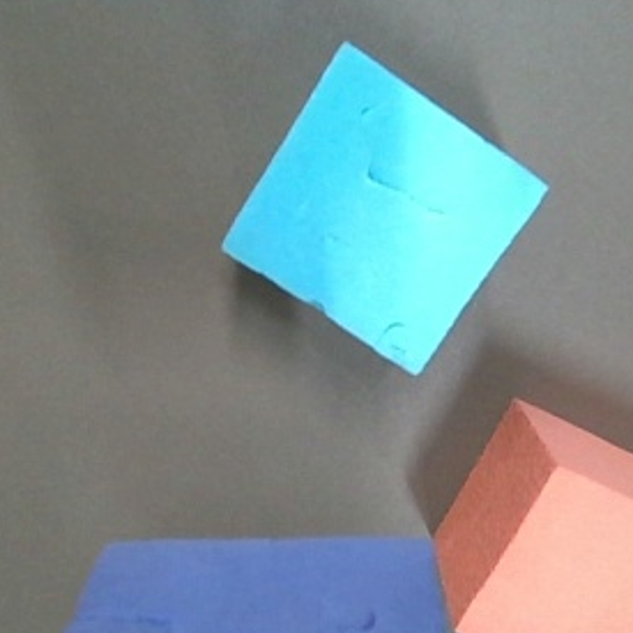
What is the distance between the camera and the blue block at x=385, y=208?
approx. 22.1 cm
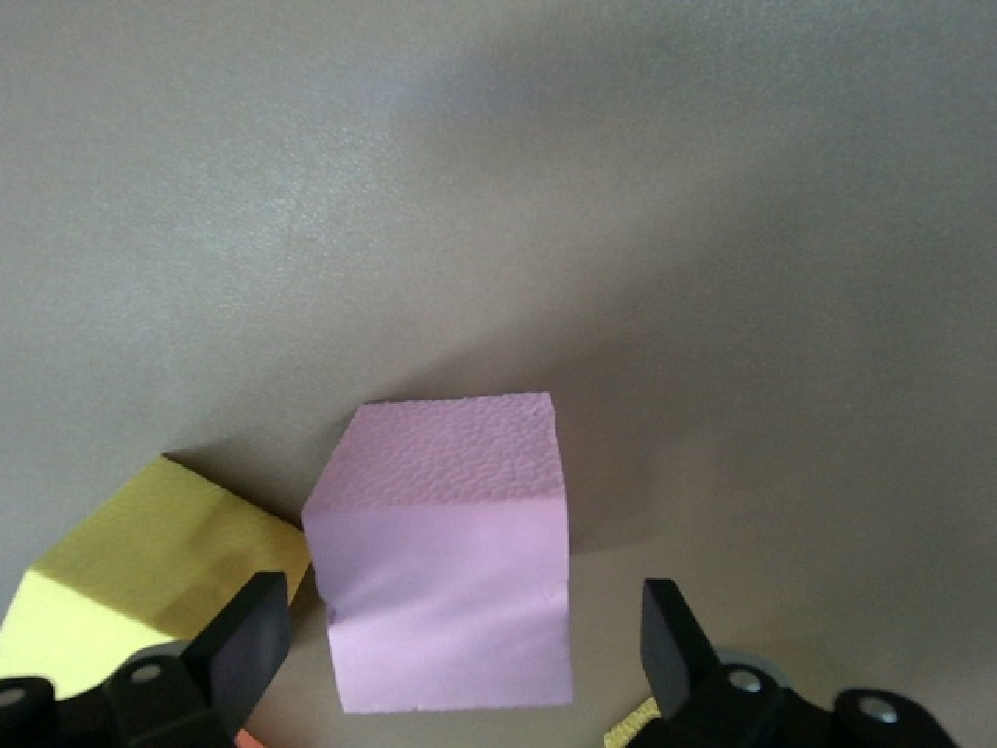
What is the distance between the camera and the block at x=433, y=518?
approx. 13.4 cm
